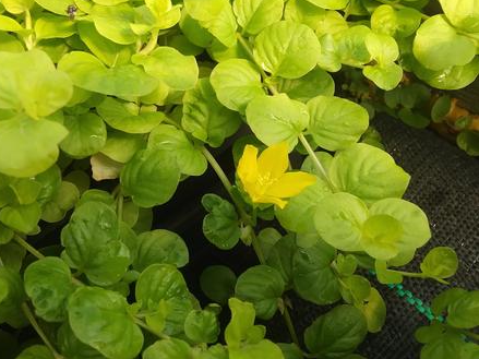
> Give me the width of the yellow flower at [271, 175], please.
0.8 inches
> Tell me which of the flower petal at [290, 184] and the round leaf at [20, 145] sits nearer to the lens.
The round leaf
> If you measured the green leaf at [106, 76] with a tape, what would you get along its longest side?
1.1 inches
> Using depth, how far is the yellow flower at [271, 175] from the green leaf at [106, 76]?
2.1 inches
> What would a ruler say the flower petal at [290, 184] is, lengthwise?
0.6 inches
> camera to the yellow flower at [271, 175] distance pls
10.7 inches
